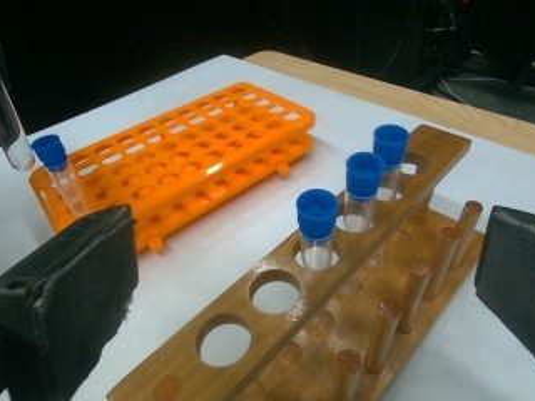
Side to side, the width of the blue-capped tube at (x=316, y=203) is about 1.3 cm.
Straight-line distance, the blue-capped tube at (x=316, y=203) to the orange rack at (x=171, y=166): 19.1 cm.
